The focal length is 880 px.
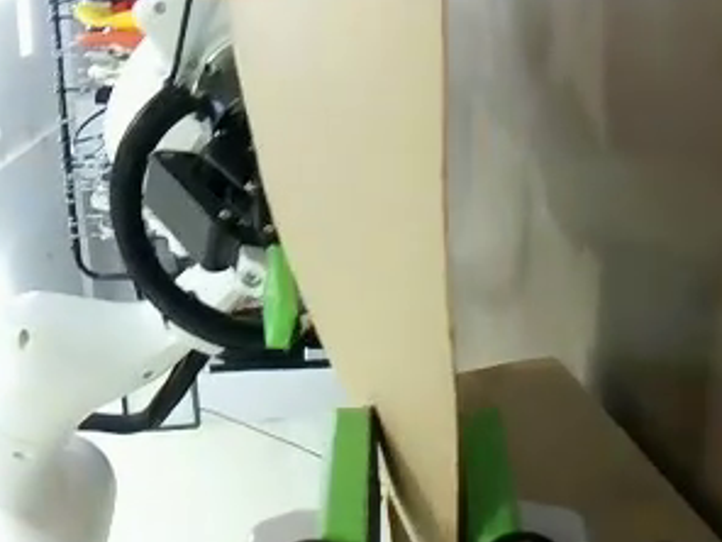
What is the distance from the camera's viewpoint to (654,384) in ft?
1.036

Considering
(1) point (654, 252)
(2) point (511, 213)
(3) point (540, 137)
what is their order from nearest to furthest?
(1) point (654, 252) → (3) point (540, 137) → (2) point (511, 213)

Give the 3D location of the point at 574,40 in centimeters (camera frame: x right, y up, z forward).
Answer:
(9.3, 10.0, 37.0)

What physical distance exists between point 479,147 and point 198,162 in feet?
0.717

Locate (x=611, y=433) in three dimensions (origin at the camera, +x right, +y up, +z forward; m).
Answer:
(0.091, -0.060, 0.313)

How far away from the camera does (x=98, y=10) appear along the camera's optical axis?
172.7 centimetres

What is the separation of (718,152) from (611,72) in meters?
0.090

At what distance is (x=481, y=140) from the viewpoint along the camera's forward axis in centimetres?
56.0

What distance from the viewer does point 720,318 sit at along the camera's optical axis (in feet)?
0.855

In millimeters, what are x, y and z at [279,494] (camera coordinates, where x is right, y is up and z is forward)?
(-179, -485, 1880)

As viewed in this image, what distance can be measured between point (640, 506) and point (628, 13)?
178mm

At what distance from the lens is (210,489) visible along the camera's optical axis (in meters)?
1.892

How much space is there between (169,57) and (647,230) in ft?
0.804

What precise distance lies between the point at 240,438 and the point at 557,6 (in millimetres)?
1650

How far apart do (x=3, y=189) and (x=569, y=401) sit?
4.760 m

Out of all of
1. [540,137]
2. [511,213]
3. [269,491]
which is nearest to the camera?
[540,137]

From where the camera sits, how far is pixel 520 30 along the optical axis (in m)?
0.450

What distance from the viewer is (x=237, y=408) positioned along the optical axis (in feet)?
6.443

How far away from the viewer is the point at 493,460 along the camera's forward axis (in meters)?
0.154

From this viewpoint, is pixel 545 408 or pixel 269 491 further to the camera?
pixel 269 491

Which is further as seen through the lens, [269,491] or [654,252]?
[269,491]

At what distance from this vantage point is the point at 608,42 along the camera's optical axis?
0.334 m
